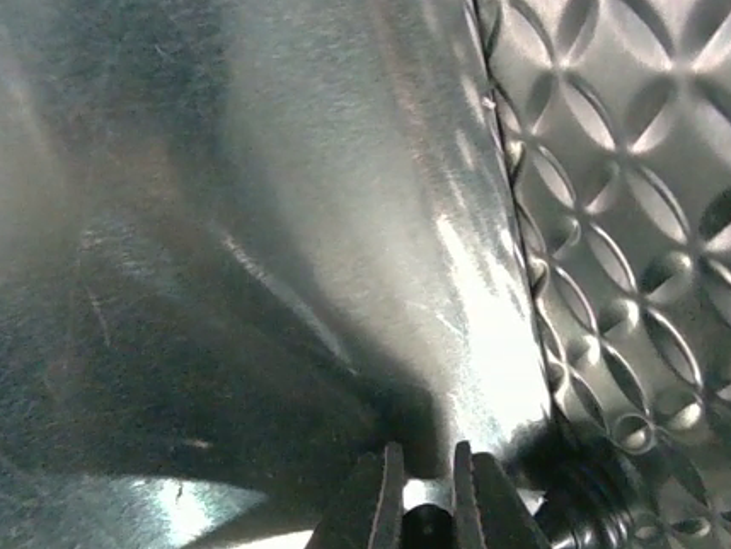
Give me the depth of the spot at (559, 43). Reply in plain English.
The camera sees the spot at (559, 43) at a depth of 0.069m.
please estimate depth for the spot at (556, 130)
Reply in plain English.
The spot at (556, 130) sits 0.076m from the camera.
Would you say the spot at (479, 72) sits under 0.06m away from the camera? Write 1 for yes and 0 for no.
0
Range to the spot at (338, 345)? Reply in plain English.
The estimated depth of the spot at (338, 345) from the camera is 0.090m.
